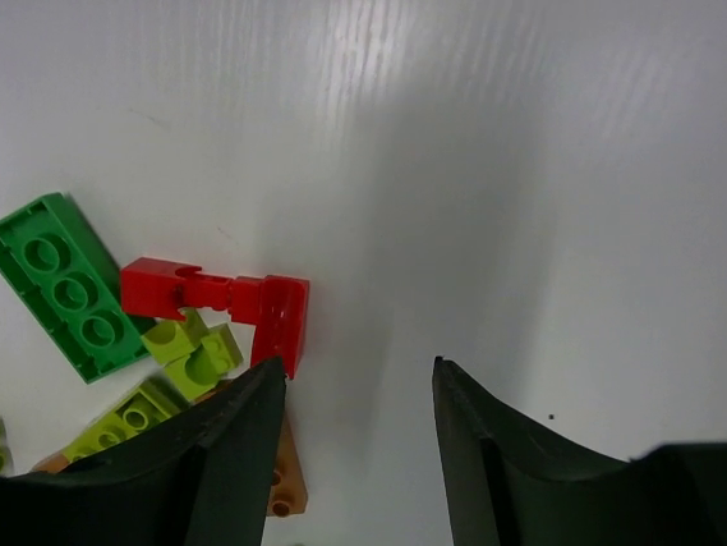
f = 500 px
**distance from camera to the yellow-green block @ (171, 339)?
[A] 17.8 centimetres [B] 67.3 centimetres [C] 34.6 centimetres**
A

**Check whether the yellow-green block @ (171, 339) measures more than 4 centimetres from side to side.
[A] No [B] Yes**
A

